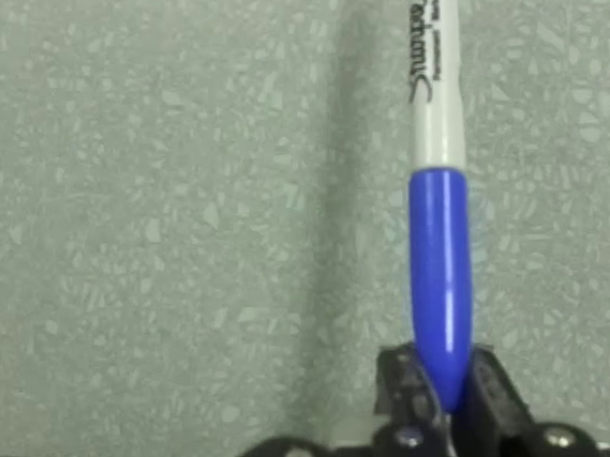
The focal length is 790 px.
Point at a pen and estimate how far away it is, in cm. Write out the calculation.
Pixel: (441, 260)
Endpoints: (411, 165), (465, 163)
Span in the image = √((465 − 411)² + (165 − 163)²) = 54 px
Actual span ≈ 1.1 cm
Depth = focal length × actual span ÷ span in the image = 790 × 1.1 ÷ 54 = 16.1 cm
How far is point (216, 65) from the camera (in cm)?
25.6
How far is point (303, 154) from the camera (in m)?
0.244
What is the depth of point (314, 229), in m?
0.242
